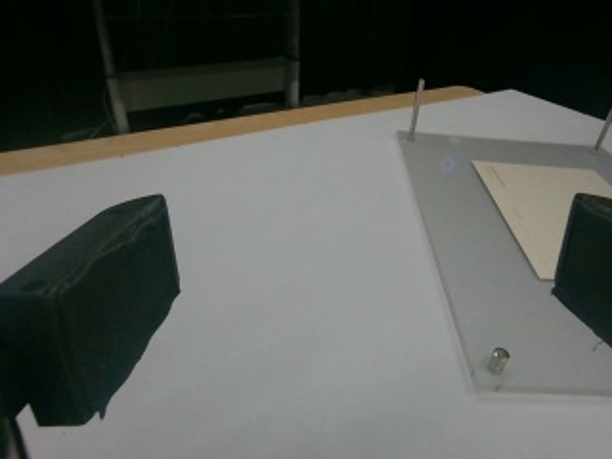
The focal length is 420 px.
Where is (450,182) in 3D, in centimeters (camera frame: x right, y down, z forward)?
(13.7, -4.4, 38.2)

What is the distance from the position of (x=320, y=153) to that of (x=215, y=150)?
0.105m

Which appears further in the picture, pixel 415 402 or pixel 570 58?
pixel 570 58

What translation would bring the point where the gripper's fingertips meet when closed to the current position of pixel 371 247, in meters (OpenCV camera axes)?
(0.034, 0.018, 0.189)

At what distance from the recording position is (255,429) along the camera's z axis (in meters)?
0.184

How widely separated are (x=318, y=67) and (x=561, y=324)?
2.532m

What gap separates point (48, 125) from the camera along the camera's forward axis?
165.4 centimetres

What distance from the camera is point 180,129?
513 millimetres

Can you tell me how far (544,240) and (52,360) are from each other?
0.331 meters

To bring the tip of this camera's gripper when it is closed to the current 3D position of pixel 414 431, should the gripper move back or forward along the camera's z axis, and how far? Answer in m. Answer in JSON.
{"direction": "forward", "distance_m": 0.076}

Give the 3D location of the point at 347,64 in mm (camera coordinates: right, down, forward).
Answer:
(265, -1048, 2613)

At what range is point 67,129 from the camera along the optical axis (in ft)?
5.863

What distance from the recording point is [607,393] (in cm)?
19.9

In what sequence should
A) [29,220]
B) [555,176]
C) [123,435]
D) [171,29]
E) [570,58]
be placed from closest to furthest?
[123,435] → [29,220] → [555,176] → [570,58] → [171,29]

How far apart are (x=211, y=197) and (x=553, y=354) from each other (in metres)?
0.267

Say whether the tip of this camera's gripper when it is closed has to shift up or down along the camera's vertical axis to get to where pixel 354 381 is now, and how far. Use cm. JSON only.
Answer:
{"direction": "down", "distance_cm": 8.0}

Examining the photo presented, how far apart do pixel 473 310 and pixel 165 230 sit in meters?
0.211

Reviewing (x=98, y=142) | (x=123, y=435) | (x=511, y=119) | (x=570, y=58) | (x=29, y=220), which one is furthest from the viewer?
(x=570, y=58)

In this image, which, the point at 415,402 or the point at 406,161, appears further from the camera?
the point at 406,161

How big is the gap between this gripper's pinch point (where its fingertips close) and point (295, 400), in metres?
0.124

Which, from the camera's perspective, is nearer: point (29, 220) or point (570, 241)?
point (570, 241)

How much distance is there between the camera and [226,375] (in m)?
0.206

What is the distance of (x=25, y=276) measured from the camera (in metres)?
0.063

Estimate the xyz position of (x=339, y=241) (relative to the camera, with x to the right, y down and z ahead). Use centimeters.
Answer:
(2.5, 0.9, 30.1)

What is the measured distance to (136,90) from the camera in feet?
5.504

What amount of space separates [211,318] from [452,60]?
1.478 m

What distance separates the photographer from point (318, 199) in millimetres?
349
